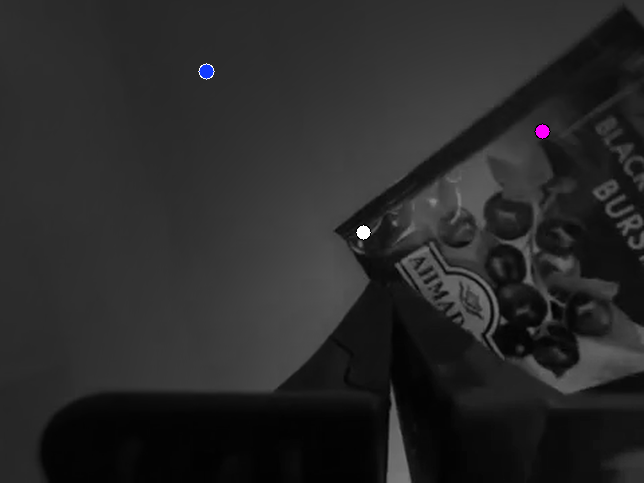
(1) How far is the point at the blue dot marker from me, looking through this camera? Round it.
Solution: Approx. 13 cm.
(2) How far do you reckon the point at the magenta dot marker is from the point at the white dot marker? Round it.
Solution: Approx. 5 cm.
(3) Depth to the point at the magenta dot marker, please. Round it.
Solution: Approx. 10 cm.
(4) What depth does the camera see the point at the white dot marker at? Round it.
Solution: Approx. 11 cm.
